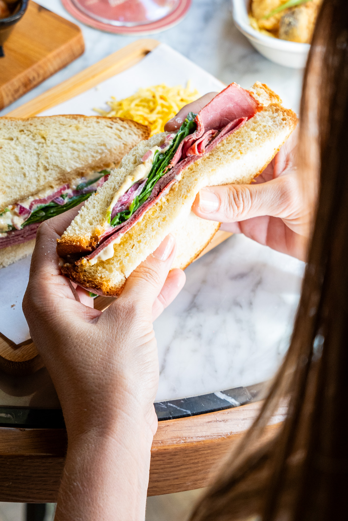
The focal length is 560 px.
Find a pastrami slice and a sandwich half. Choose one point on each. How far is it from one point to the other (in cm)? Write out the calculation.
Pastrami slice: pixel (192, 149), depth ≈ 27.9 cm
Sandwich half: pixel (171, 187), depth ≈ 27.6 cm
Gap across the image ≈ 2.2 cm
Depth gap = 27.9 - 27.6 = 0.3 cm
Distance = √(gap across the image² + depth gap²) = √(2.2² + 0.3²) = 2.2 cm
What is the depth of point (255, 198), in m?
0.284
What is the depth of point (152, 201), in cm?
27.0
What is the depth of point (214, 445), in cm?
26.7
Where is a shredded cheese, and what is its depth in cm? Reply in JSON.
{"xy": [151, 105], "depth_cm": 38.2}
